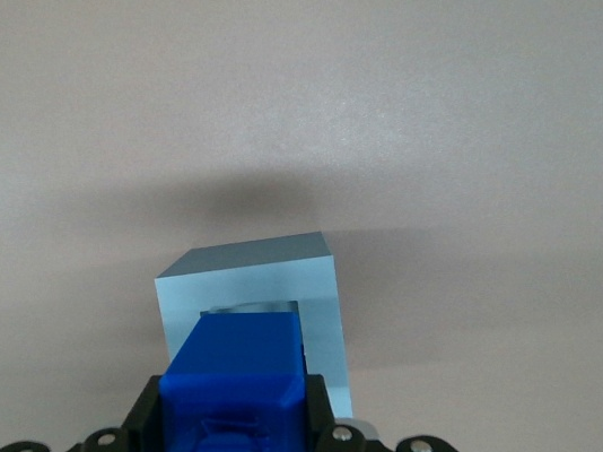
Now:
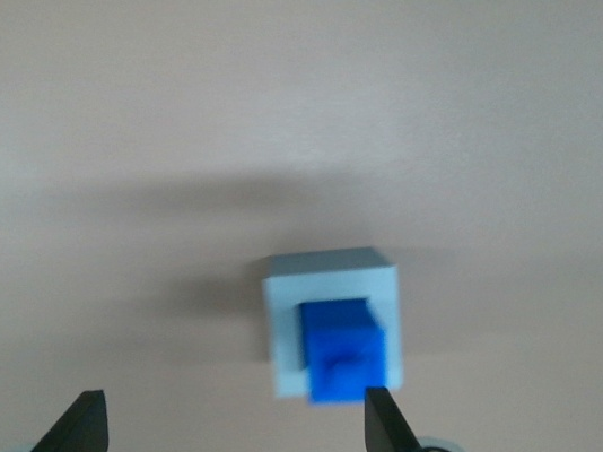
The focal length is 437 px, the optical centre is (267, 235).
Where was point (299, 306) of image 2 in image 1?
[199, 317]
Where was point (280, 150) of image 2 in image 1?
[192, 110]
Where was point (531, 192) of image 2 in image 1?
[528, 147]
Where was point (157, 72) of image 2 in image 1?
[26, 17]
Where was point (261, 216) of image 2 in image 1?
[174, 198]
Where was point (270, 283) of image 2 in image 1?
[159, 285]
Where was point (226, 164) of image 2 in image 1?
[124, 132]
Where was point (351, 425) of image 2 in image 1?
out of view
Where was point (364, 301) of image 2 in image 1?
[291, 305]
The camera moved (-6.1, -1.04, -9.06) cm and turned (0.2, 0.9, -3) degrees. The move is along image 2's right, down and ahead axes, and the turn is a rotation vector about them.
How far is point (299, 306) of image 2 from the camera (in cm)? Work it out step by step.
Same point in image 1: (199, 317)
Lens distortion: small
Without the rotation = (199, 317) rotated by (-0.2, -0.9, 3) degrees = (188, 315)
Parallax in x = 188 - 299 = -111 px
Pixels from centre = 188 - 267 = -79 px
Depth = (focal length * move right - pixels from centre * move ahead) / parallax = (437 * (-6.1) - (-79) * (-9.06)) / (-111) = (-2665.7 - 715.74) / (-111) = -3381.44 / (-111) = 30.5 cm
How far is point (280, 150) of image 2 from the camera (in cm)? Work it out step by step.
Same point in image 1: (192, 110)
Lens distortion: small
Without the rotation = (192, 110) rotated by (-0.2, -0.9, 3) degrees = (192, 107)
Parallax in x = 192 - 280 = -88 px
Pixels from centre = 192 - 267 = -75 px
Depth = (focal length * move right - pixels from centre * move ahead) / parallax = (437 * (-6.1) - (-75) * (-9.06)) / (-88) = (-2665.7 - 679.5) / (-88) = -3345.2 / (-88) = 38.0 cm
